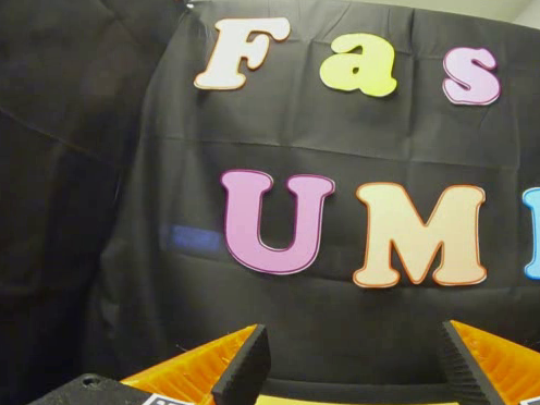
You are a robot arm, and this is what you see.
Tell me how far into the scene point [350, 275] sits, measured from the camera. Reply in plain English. Along the camera's viewing axis, point [350, 275] is 80.3cm out.
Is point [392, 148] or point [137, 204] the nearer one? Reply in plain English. Between point [137, 204] and point [392, 148], the nearer to the camera turns out to be point [392, 148].
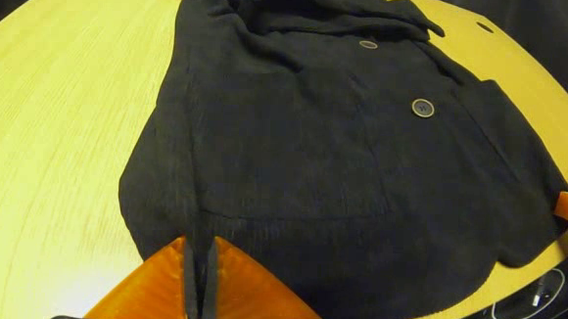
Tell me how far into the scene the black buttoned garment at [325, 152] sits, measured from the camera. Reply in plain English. Along the camera's viewing axis, the black buttoned garment at [325, 152] is 19.9cm out.
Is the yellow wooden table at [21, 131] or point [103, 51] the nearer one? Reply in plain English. Between point [103, 51] and the yellow wooden table at [21, 131], the nearer to the camera turns out to be the yellow wooden table at [21, 131].
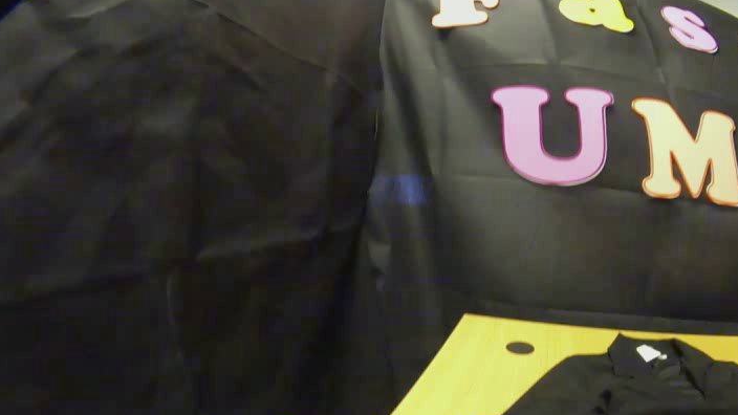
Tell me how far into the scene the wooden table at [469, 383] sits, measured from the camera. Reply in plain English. Along the camera's viewing axis, the wooden table at [469, 383] is 36.4cm out.
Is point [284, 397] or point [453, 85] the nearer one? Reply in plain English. Between point [453, 85] and point [284, 397], the nearer to the camera turns out to be point [284, 397].
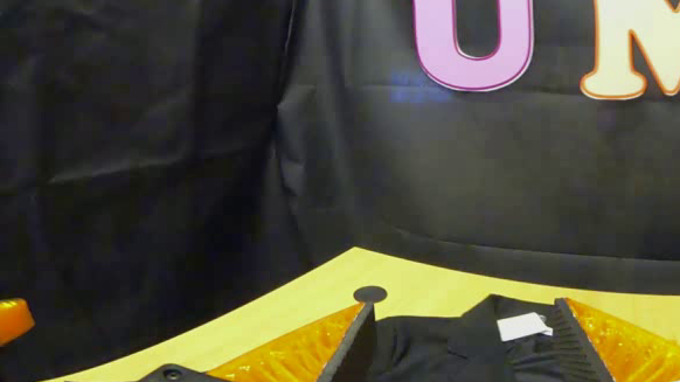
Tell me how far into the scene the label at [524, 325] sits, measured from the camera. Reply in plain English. Along the camera's viewing axis, the label at [524, 325] is 41.8cm out.
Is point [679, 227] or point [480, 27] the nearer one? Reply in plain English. Between point [480, 27] and point [679, 227], the nearer to the camera turns out to be point [679, 227].
